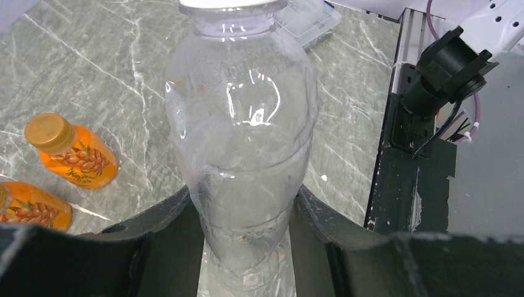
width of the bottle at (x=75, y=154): 2.5 inches
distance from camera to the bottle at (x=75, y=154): 11.9 inches
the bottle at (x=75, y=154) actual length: 4.7 inches
